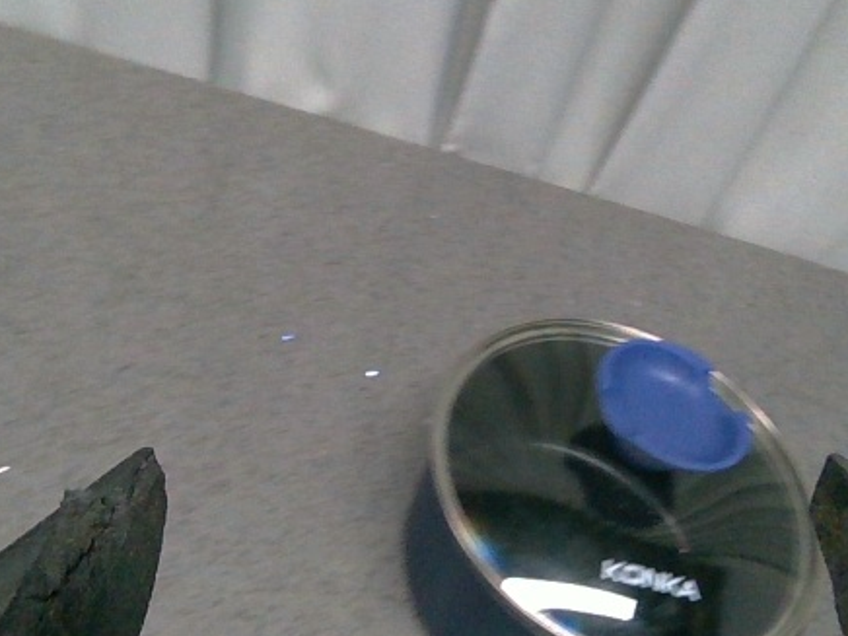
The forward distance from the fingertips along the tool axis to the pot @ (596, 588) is 11.5 cm.
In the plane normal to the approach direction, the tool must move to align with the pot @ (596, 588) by 5.6 cm to the right and 14.7 cm down.
